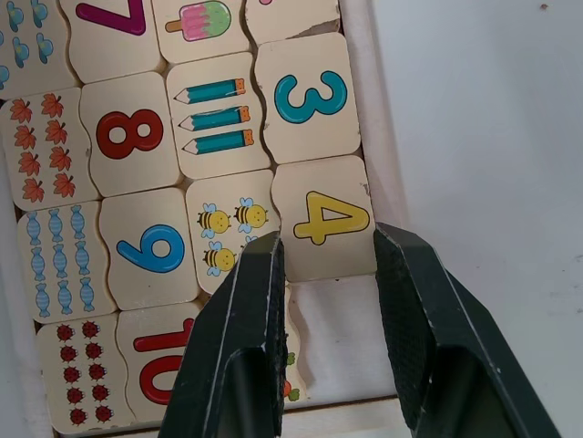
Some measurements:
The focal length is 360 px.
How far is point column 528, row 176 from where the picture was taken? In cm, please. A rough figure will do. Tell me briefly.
Looking through the camera, point column 528, row 176 is about 11 cm away.
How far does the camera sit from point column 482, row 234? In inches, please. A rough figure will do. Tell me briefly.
From where the picture was taken, point column 482, row 234 is about 4 in away.
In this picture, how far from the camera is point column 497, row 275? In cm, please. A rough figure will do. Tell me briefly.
The distance between the lens and point column 497, row 275 is 11 cm.
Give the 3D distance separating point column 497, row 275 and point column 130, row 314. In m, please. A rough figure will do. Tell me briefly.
As the crow flies, point column 497, row 275 to point column 130, row 314 is 0.11 m.
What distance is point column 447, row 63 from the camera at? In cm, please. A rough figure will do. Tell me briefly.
From the viewpoint of this photo, point column 447, row 63 is 11 cm away.
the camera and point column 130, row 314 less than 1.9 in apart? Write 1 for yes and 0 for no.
0
